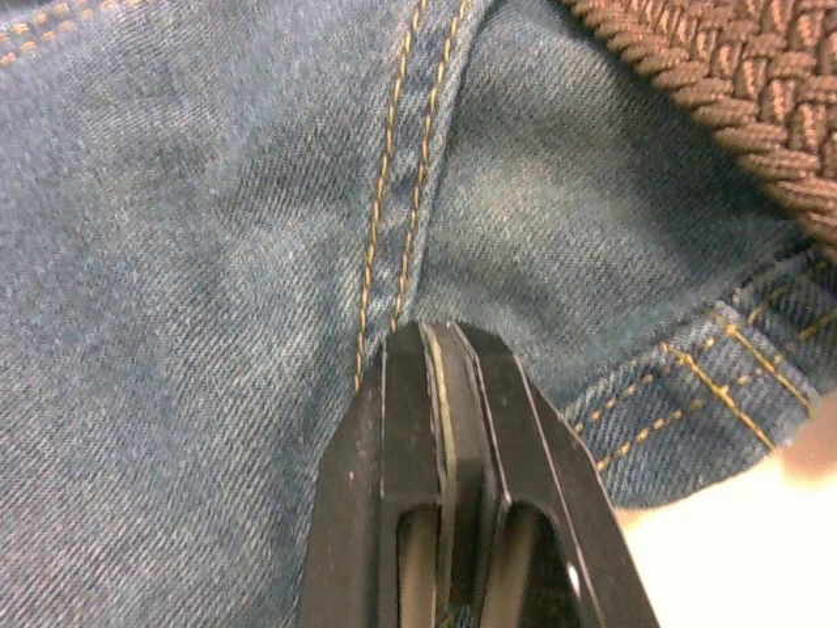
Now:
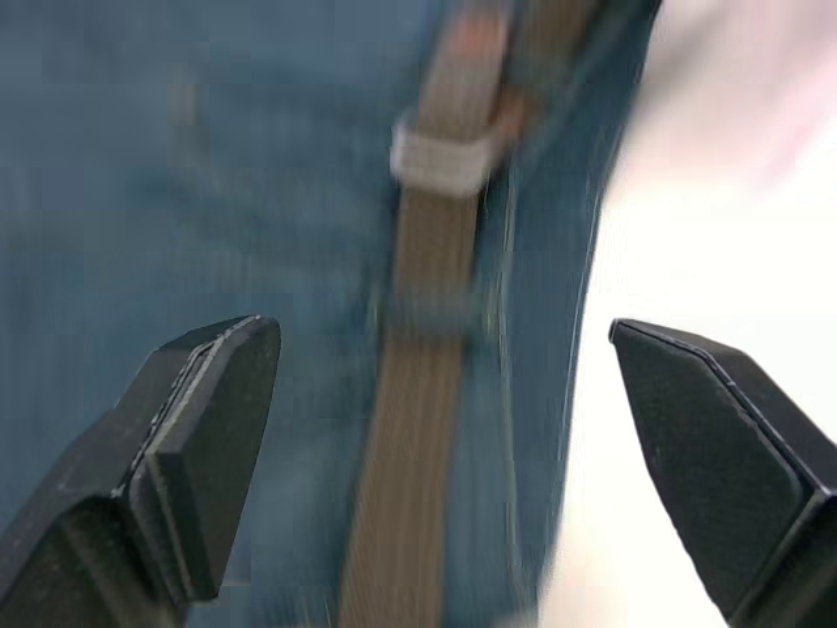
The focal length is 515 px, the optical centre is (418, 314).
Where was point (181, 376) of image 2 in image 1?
on the gripper
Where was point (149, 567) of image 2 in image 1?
on the gripper
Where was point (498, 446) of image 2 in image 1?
out of view
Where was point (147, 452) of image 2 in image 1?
on the gripper
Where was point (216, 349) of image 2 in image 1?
on the gripper
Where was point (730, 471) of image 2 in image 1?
on the gripper
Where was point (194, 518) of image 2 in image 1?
on the gripper
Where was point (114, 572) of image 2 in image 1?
on the gripper
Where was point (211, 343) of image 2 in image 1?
on the gripper
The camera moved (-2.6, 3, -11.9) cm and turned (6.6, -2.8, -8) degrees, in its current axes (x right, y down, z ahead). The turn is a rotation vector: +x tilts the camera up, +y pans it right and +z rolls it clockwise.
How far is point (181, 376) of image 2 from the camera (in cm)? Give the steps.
Same point in image 1: it moves with the camera, so can't triangulate
Depth ≈ 6.8 cm
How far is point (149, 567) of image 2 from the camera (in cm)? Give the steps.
Same point in image 1: it moves with the camera, so can't triangulate
Depth ≈ 6.0 cm
